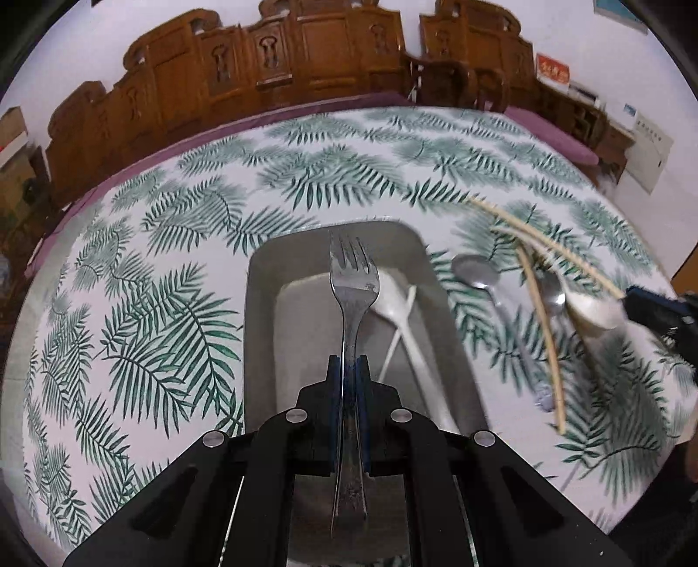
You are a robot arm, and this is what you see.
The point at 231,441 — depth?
approximately 0.068 m

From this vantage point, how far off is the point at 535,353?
approximately 0.179 m

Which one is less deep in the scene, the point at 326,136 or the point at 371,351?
the point at 371,351

